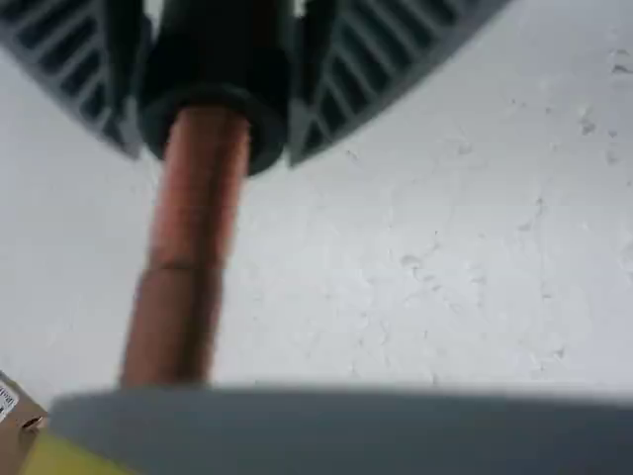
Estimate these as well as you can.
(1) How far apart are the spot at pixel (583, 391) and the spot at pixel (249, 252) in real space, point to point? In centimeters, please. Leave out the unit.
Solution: 21.9
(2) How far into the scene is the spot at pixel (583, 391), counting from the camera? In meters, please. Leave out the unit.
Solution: 0.258
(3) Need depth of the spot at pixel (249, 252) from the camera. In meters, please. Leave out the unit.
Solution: 0.303
